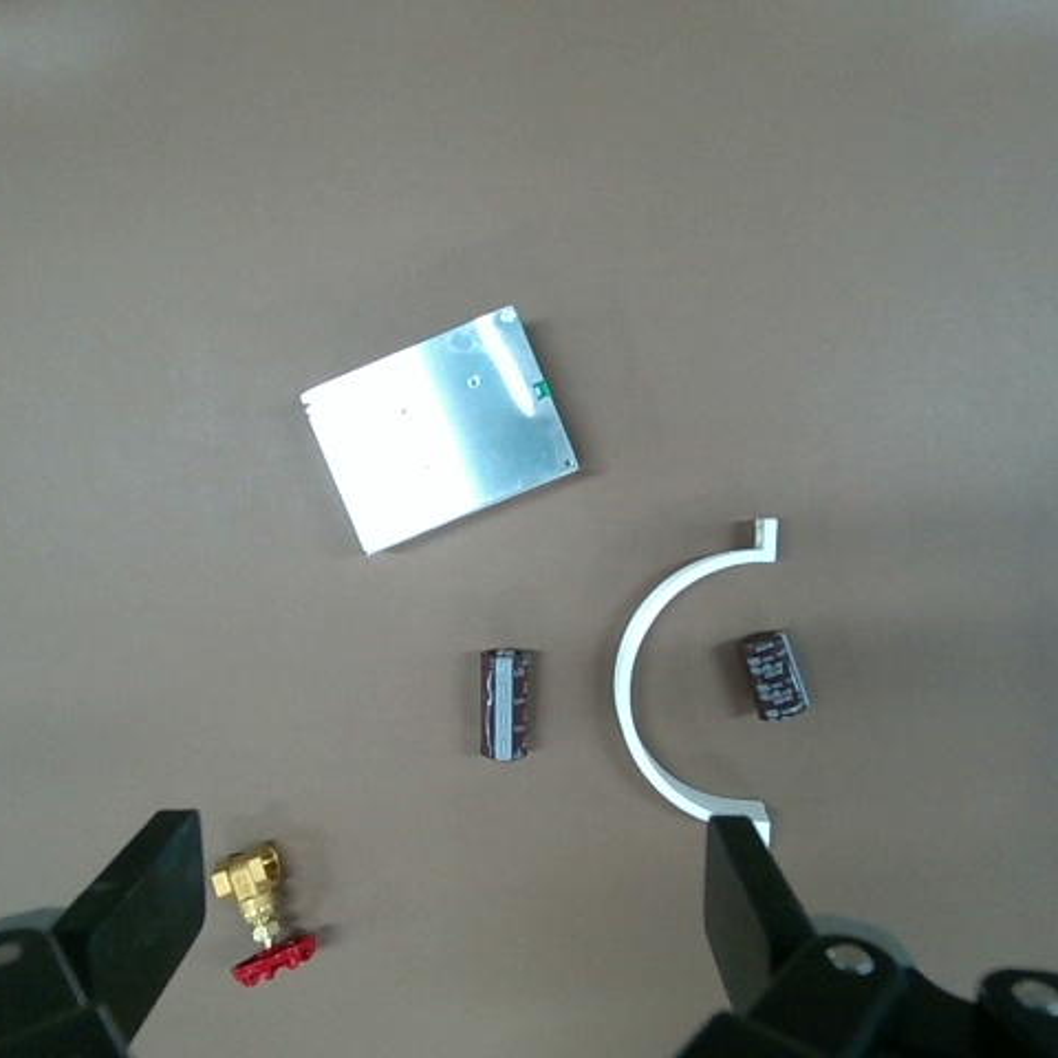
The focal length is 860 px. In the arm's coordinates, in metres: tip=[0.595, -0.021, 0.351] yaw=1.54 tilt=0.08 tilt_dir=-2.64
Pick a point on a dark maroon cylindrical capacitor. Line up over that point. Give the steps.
Dark maroon cylindrical capacitor: pixel (503, 666)
Going straight down, the gripper lands at: (514, 626)
Error right in the image ~ -0.006 m
Error up in the image ~ -0.020 m
Image right, in the arm's axes = (cos(yaw), sin(yaw)) = (cos(1.54), sin(1.54)) = (0.031, 1.000)
Image up, in the arm's axes = (-sin(yaw), cos(yaw)) = (-1.000, 0.031)
Move = error right * image right + error up * image up = -0.006 * (0.031, 1.000) + (-0.020) * (-1.000, 0.031) = (0.020, -0.007) m
Target = tip + move = (0.595, -0.021) + (0.020, -0.007) = (0.615, -0.028) m
Length of the move = sqrt(0.020**2 + (-0.007)**2) = 0.021 m
Already lined up (within 0.02 m)? 0.021 >= 0.02, so no
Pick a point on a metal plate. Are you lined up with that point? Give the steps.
Metal plate: pixel (439, 430)
Going straight down, the gripper lands at: (514, 626)
Error right in the image ~ -0.039 m
Error up in the image ~ 0.115 m
Image right, in the arm's axes = (cos(yaw), sin(yaw)) = (cos(1.54), sin(1.54)) = (0.031, 1.000)
Image up, in the arm's axes = (-sin(yaw), cos(yaw)) = (-1.000, 0.031)
Move = error right * image right + error up * image up = -0.039 * (0.031, 1.000) + 0.115 * (-1.000, 0.031) = (-0.116, -0.035) m
Target = tip + move = (0.595, -0.021) + (-0.116, -0.035) = (0.479, -0.056) m
Length of the move = sqrt((-0.116)**2 + (-0.035)**2) = 0.121 m
Lined up (within 0.02 m)? 0.121 >= 0.02, so no
